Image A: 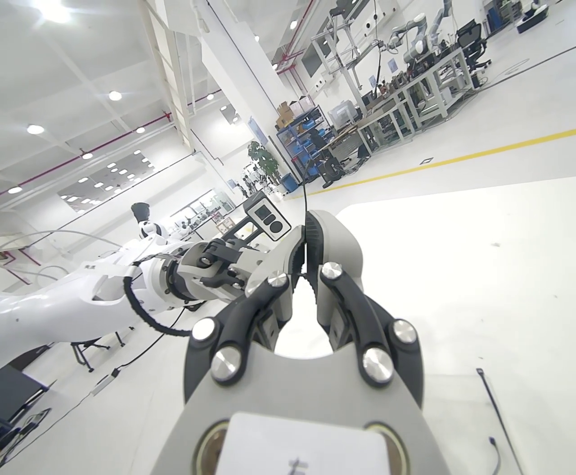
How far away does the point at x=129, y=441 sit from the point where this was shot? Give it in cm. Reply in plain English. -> The range from the camera to the point at x=129, y=441 is 143 centimeters.
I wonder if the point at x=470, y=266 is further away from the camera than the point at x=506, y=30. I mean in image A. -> No.
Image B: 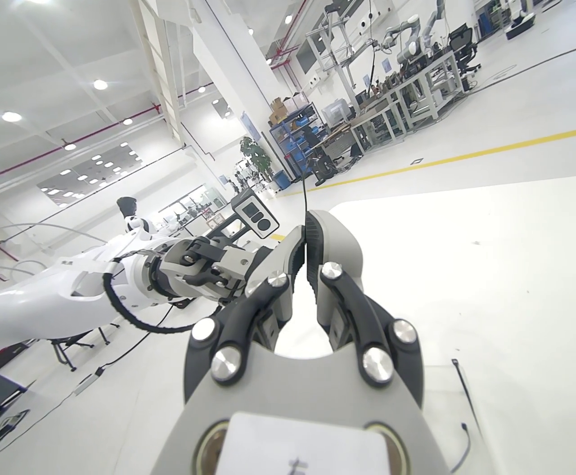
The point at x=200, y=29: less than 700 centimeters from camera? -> Yes.
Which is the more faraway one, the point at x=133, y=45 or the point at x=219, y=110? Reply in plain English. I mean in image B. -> Given the point at x=133, y=45 and the point at x=219, y=110, the farther one from the lens is the point at x=219, y=110.
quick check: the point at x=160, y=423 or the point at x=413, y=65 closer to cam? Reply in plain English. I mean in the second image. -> In the depth comparison of the point at x=160, y=423 and the point at x=413, y=65, the closer one is the point at x=160, y=423.
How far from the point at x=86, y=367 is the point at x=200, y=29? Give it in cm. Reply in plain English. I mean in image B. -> As the crow flies, the point at x=200, y=29 to the point at x=86, y=367 is 598 centimeters.
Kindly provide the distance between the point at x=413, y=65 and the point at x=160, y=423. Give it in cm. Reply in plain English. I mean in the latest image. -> The vector from the point at x=413, y=65 to the point at x=160, y=423 has a length of 521 centimeters.
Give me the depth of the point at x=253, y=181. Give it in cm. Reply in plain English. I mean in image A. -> The point at x=253, y=181 appears at a camera distance of 629 centimeters.
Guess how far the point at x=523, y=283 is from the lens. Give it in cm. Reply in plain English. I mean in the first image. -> Along the camera's viewing axis, the point at x=523, y=283 is 26 centimeters out.
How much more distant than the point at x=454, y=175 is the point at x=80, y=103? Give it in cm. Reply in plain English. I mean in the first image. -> The range offset of the point at x=80, y=103 beyond the point at x=454, y=175 is 254 centimeters.
